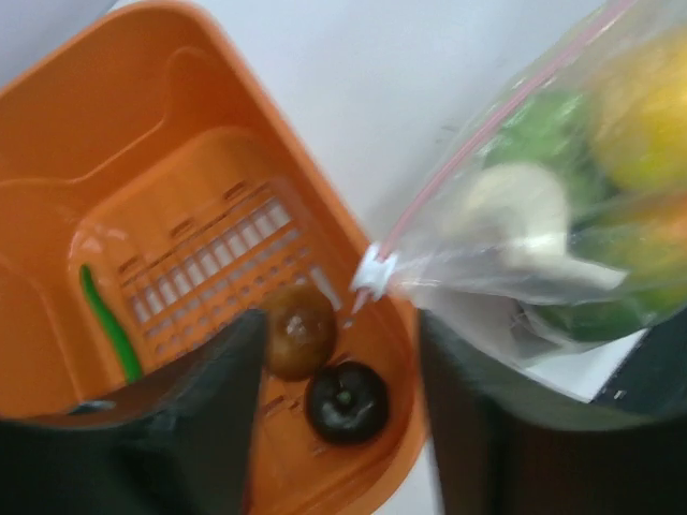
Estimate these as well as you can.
**The long green pod at [110, 323] and the brown round fruit at [301, 327]: distance?**
About 198 mm.

**The dark purple fruit at [346, 402] and point [31, 76]: distance?**
About 341 mm.

**Point [160, 428] and point [222, 341]: distance?**
About 44 mm.

**Point [215, 346] and point [403, 459]: distance?**
About 146 mm.

